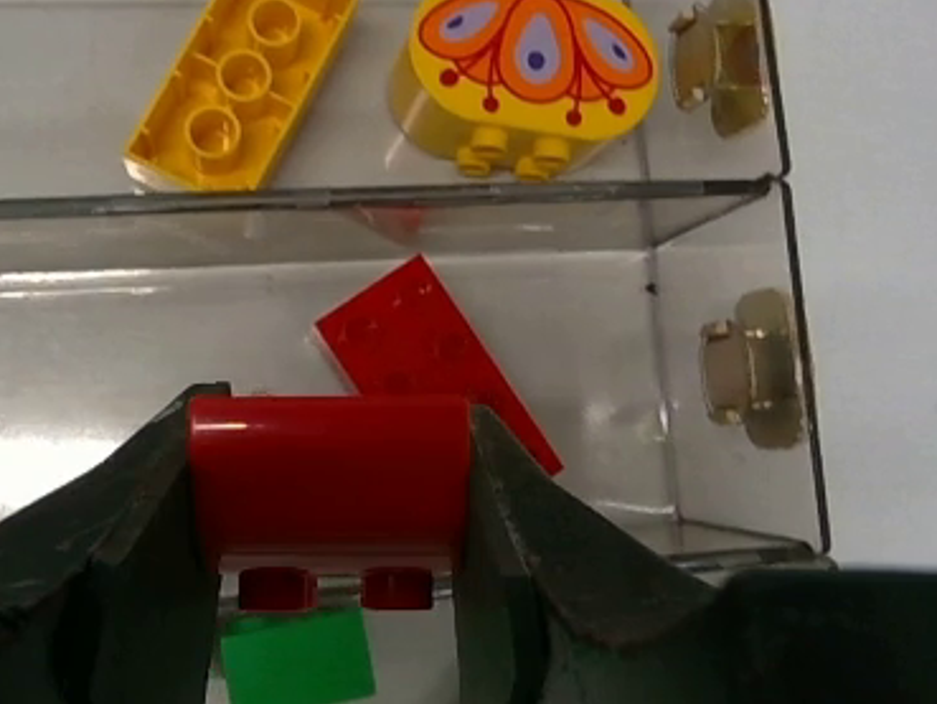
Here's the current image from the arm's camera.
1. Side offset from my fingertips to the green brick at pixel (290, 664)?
left 1.3 centimeters
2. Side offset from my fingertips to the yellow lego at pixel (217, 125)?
left 3.5 centimeters
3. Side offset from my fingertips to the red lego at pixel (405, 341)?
right 1.2 centimeters
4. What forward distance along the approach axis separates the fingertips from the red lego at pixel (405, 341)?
6.4 centimeters
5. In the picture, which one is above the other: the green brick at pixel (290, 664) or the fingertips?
the fingertips
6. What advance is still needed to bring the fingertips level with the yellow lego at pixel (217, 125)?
10.9 centimeters
